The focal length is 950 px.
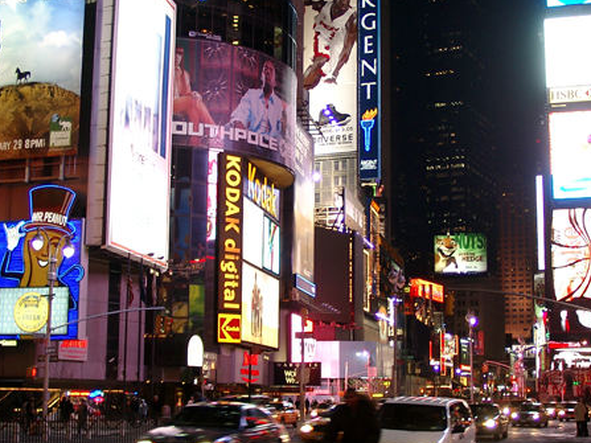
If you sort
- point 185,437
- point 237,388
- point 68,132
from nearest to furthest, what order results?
1. point 185,437
2. point 68,132
3. point 237,388

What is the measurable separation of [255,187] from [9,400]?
27491 millimetres

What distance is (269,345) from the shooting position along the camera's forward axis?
79165mm

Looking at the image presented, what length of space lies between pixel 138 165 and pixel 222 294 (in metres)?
14.6

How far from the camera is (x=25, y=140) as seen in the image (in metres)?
58.5

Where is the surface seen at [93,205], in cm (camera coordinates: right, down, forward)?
(-1196, -95, 5658)

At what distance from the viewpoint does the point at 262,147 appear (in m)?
76.8

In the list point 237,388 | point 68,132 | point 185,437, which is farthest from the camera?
point 237,388

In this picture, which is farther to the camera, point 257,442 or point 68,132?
point 68,132

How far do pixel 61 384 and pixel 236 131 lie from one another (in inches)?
1007

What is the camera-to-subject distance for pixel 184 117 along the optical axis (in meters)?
73.3

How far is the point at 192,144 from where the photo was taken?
72.9m

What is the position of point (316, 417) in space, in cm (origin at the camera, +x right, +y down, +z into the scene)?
(77, 708, 3468)

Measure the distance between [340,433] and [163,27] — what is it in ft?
183

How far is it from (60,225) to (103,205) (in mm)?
2923

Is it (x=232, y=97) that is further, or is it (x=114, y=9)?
(x=232, y=97)

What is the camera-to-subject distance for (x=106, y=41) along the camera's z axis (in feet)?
190

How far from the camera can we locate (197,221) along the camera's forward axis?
2824 inches

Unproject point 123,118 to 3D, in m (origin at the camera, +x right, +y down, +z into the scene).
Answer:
(-10.46, -6.29, 58.10)

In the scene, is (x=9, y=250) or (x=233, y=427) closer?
(x=233, y=427)

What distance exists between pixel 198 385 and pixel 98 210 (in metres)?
13.3

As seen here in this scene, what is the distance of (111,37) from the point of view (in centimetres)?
5788

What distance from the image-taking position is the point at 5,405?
58.0 metres
